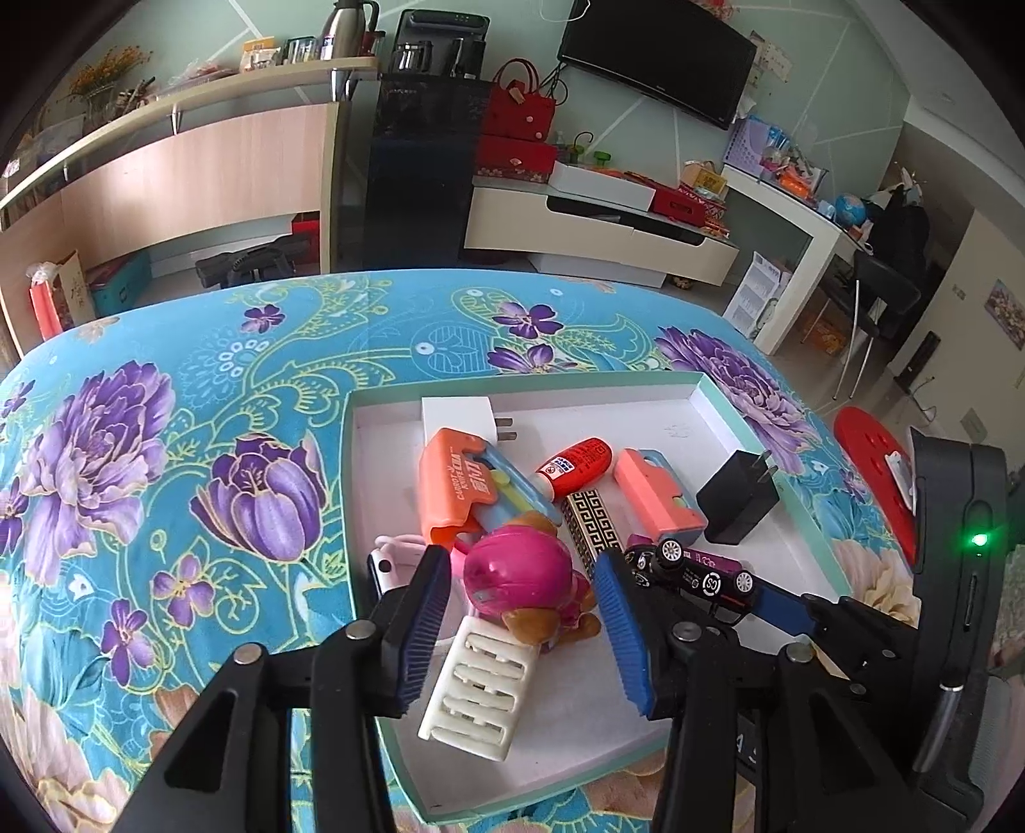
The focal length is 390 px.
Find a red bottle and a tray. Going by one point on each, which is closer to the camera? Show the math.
Red bottle: at (585, 461), depth ≈ 23.2 cm
Tray: at (678, 414), depth ≈ 31.6 cm
Comparison: 23.2 < 31.6
Closer to the camera: red bottle
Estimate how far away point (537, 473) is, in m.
0.22
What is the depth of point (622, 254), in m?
1.39
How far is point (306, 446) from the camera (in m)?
0.22
